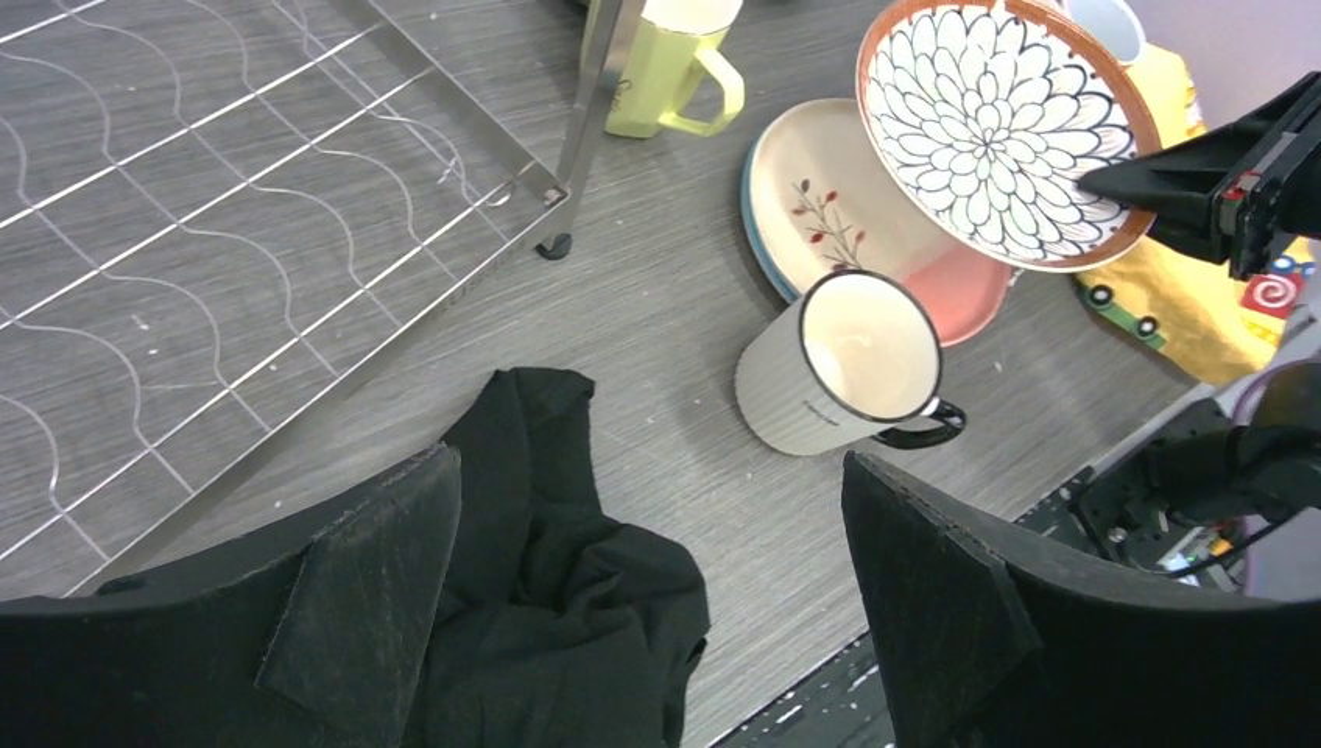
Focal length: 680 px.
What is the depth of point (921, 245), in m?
0.487
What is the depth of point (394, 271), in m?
0.392
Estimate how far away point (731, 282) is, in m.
0.461
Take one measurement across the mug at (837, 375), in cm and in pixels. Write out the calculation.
Physical size ~ 12.1 cm
Endpoints: (740, 410), (938, 339)
Size in the image = sqrt((938 - 740)**2 + (410 - 339)**2) = 210 px
